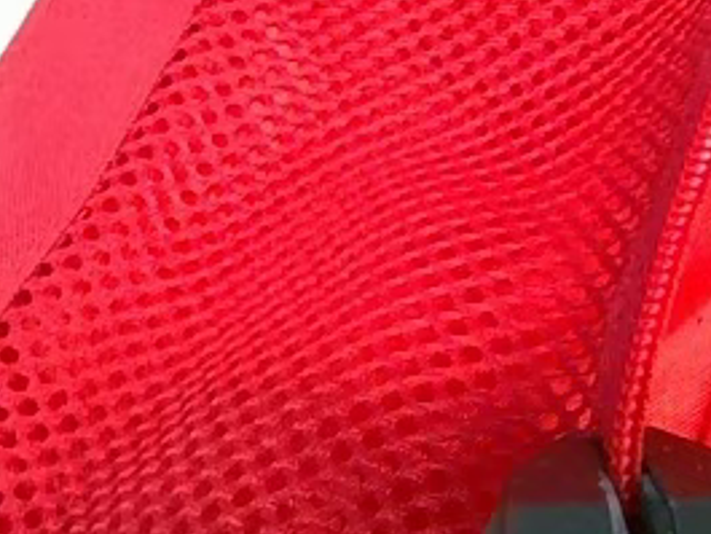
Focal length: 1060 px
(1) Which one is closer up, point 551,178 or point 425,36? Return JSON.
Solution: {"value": "point 551,178"}
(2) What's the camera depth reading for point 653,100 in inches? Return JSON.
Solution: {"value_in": 4.7}
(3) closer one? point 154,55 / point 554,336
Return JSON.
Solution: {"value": "point 554,336"}
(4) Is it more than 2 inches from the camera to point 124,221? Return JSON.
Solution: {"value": true}
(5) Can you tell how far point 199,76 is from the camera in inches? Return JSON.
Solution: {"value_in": 6.0}
